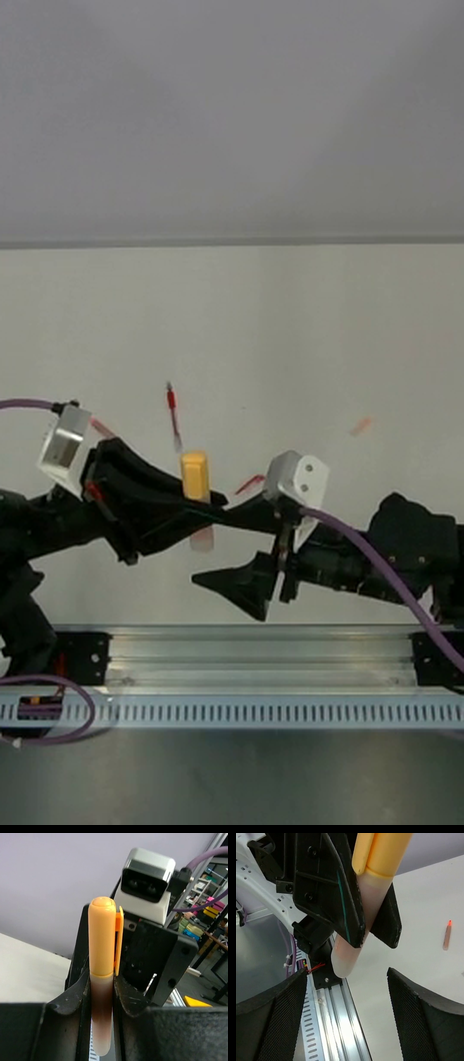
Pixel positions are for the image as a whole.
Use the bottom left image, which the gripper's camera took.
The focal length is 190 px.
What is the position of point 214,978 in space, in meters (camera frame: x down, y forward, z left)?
(0.705, 4.313, -2.278)

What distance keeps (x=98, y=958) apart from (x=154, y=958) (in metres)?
0.107

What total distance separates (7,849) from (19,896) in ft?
0.547

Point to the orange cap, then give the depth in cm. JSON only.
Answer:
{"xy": [102, 935], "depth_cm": 9.2}

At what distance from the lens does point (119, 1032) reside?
7.4 centimetres

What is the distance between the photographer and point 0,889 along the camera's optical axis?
70.4 cm

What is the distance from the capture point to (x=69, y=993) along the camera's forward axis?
92mm

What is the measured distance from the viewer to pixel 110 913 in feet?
0.292

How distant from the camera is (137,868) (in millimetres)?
157

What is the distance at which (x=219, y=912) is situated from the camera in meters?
4.695

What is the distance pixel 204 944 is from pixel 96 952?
15.458 feet

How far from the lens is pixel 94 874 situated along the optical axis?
70.8 centimetres

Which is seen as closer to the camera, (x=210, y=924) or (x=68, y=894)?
(x=68, y=894)

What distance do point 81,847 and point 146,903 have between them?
0.592 metres

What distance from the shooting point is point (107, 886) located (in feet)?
2.407

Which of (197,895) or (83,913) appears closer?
(83,913)

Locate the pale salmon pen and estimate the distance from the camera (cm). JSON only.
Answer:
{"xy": [102, 1023], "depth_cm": 12.0}

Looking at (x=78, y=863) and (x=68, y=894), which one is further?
(x=68, y=894)

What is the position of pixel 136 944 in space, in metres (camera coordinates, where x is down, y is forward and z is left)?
(-0.003, 0.192, -0.022)
